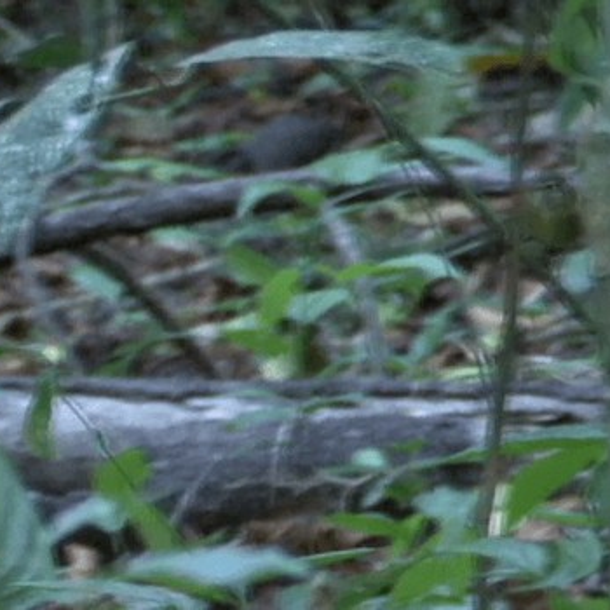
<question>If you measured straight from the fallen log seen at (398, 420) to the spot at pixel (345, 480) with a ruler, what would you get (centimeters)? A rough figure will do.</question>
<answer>~19 cm</answer>
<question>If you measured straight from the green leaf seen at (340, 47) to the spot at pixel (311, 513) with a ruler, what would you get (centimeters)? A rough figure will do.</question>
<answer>~143 cm</answer>
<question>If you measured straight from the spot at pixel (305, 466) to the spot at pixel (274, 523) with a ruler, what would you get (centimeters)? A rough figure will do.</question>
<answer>~10 cm</answer>
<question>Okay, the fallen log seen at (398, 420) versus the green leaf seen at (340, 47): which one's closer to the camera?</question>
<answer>The green leaf</answer>
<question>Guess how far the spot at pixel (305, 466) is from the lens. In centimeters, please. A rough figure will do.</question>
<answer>~386 cm</answer>
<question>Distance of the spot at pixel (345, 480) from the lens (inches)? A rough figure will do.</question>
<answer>~146 in</answer>
